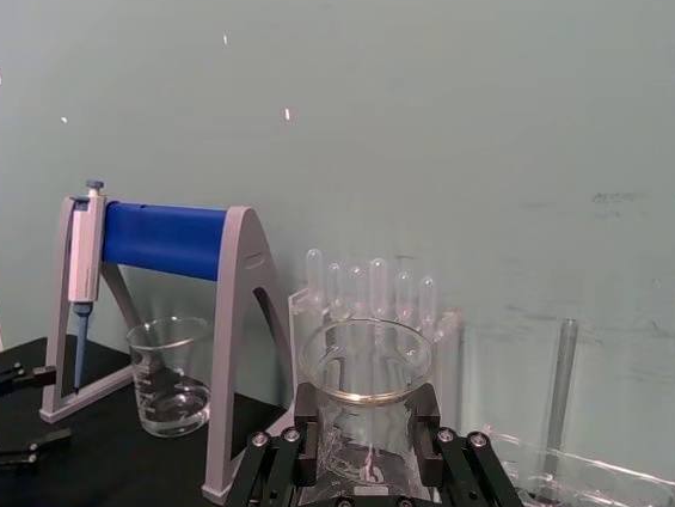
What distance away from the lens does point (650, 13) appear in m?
0.311

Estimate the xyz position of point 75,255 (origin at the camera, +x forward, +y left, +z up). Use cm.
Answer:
(51.8, 28.8, -0.2)

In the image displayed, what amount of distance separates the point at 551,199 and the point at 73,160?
0.670 meters

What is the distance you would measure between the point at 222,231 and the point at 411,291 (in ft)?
0.609

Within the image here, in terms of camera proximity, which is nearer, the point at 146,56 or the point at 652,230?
the point at 652,230

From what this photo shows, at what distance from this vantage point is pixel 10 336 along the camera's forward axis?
38.76 inches

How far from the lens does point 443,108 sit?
1.311 feet

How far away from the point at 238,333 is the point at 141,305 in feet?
1.071

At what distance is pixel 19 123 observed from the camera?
2.522 ft

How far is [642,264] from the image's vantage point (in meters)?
0.348

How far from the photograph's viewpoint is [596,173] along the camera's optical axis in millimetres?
349

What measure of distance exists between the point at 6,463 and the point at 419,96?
43.8 centimetres

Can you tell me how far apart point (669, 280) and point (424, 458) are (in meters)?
0.302

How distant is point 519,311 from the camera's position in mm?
406

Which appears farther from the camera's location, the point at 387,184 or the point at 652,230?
the point at 387,184

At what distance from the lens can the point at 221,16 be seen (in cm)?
50.4

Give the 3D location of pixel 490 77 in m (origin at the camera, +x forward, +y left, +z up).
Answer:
(0.374, -0.123, 0.142)

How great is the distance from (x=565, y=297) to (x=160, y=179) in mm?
499

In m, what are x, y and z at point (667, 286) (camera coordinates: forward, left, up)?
(0.343, -0.244, -0.024)

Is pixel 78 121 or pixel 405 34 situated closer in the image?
pixel 405 34

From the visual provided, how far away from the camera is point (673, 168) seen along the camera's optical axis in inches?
12.73

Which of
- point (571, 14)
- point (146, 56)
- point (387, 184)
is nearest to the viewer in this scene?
point (571, 14)

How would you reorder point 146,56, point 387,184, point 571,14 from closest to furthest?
point 571,14
point 387,184
point 146,56
